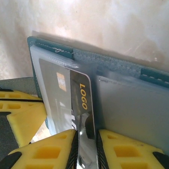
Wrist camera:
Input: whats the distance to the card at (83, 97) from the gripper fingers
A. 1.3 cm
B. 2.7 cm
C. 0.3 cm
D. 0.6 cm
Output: B
